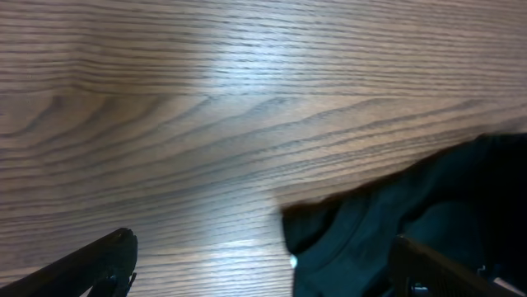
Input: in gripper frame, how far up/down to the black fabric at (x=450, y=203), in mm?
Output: down by 94 millimeters
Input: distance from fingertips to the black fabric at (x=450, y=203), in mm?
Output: 256 millimeters
